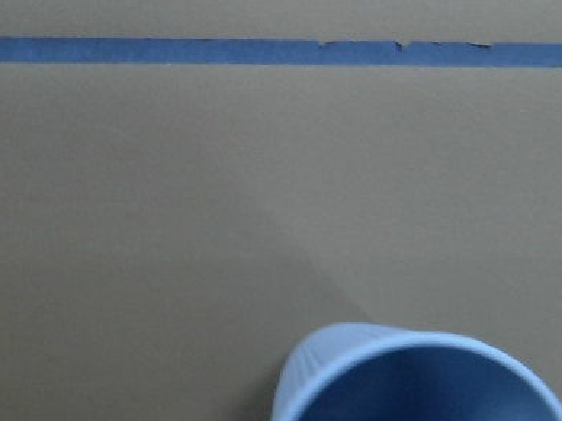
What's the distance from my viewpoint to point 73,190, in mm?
267 mm
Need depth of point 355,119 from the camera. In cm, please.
27.6 cm
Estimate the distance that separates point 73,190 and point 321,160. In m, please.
0.099 m
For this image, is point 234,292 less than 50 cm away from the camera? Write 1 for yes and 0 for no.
1
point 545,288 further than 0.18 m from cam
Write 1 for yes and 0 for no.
1
